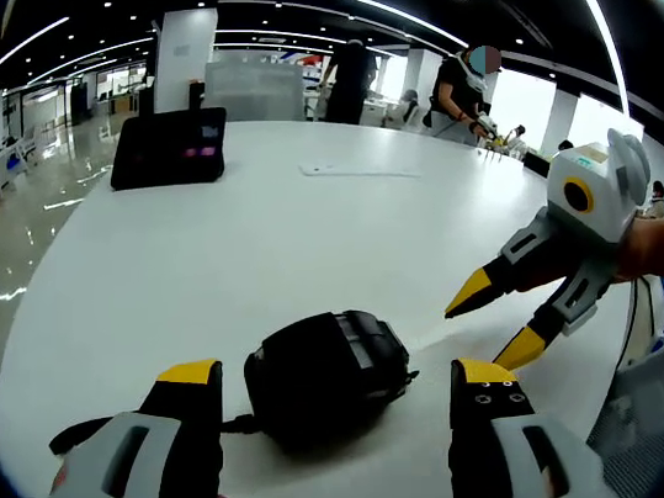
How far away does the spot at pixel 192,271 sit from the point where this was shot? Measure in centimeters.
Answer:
25.1 cm
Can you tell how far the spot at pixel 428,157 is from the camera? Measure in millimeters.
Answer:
836 mm
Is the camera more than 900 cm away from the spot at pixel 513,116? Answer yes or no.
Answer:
no
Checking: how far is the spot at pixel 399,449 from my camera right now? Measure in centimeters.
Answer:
13.8 cm
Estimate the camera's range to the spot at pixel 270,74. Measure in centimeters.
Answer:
98.8 cm
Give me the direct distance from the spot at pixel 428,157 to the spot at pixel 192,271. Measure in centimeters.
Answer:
83.7 cm
